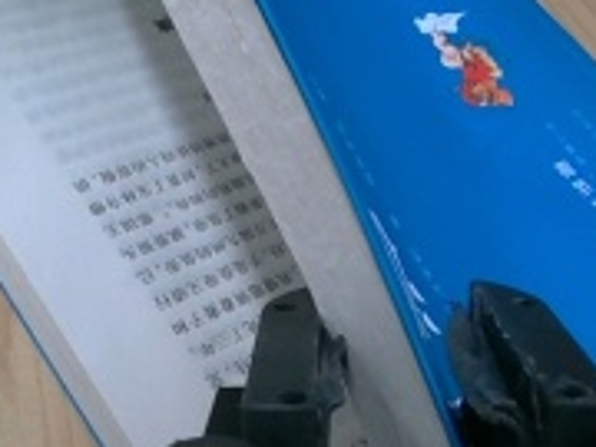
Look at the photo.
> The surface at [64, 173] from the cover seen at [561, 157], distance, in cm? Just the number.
12.0
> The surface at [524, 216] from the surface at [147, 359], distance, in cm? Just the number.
9.1
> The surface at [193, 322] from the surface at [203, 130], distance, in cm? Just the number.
5.4
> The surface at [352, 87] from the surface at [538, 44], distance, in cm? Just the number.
6.5
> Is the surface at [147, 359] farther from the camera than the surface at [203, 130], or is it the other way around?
surface at [203, 130]
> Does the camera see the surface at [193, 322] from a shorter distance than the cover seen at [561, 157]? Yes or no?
yes
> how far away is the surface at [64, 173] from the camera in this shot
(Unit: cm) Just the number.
16.5
